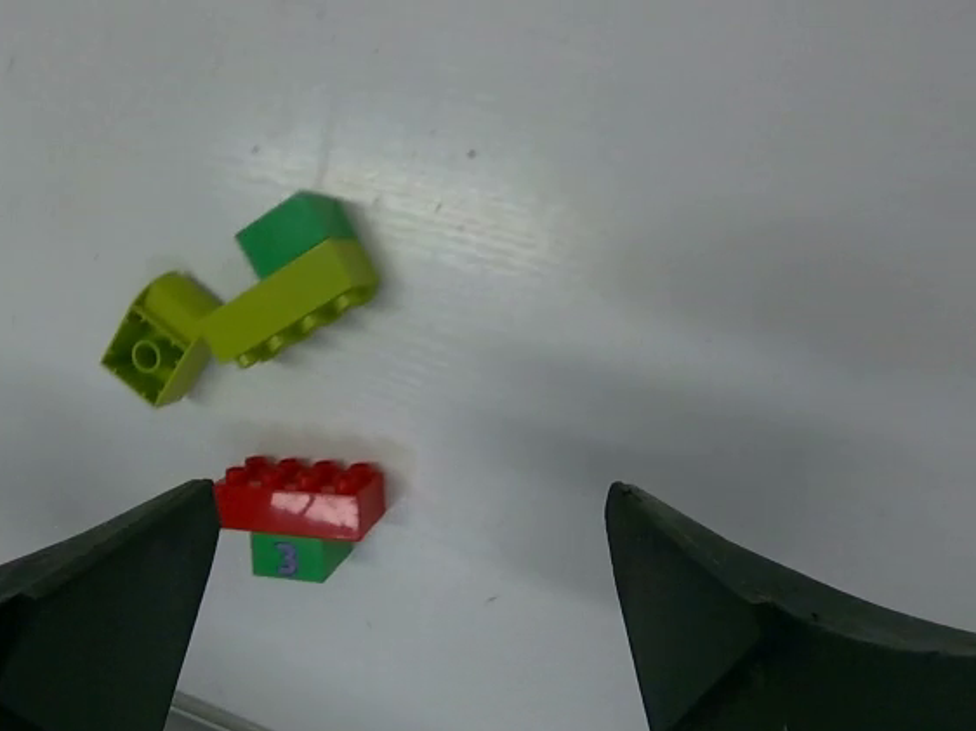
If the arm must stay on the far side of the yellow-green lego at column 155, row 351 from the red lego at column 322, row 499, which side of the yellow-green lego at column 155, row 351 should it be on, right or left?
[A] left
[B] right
[A]
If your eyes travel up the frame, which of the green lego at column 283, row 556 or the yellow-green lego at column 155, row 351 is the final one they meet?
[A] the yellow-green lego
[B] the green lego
[A]
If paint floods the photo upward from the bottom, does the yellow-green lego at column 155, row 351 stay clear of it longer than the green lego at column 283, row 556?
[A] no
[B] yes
[B]
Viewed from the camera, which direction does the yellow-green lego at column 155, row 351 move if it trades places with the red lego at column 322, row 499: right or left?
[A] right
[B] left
[A]
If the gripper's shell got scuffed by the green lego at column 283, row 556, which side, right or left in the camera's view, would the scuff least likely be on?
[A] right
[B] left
[A]
